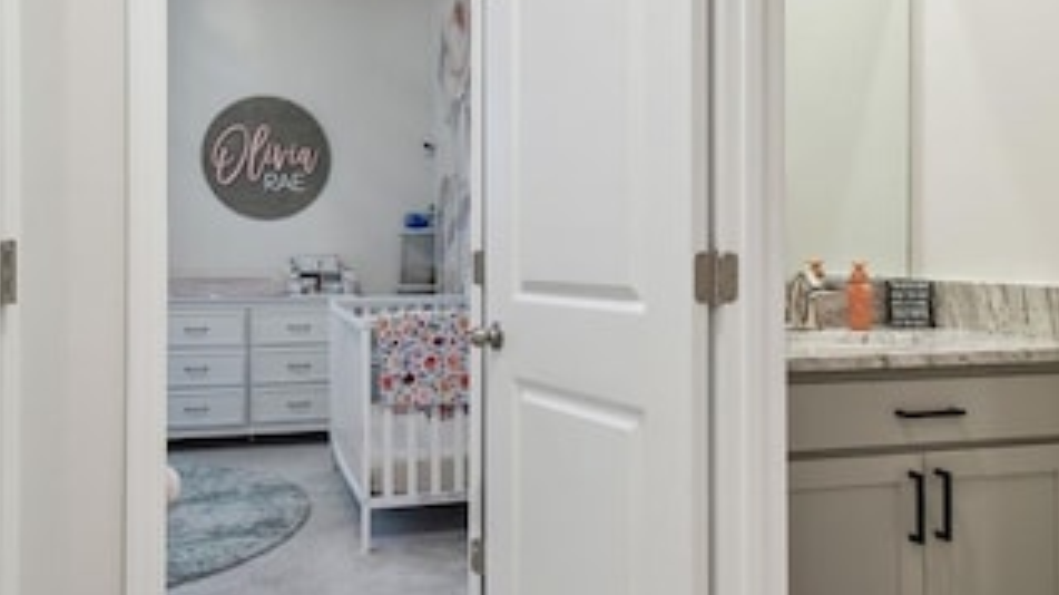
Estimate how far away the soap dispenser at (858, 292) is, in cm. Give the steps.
Edge pixels: (861, 261), (860, 331)
Physical size ≈ 17.3 cm
Apparent size = sqrt((861 - 860)^2 + (331 - 261)^2) = 70 px
Focal length ≈ 1090 px
Depth = focal length * physical size / apparent size = 1090 * 17.3 / 70 = 269.4 cm
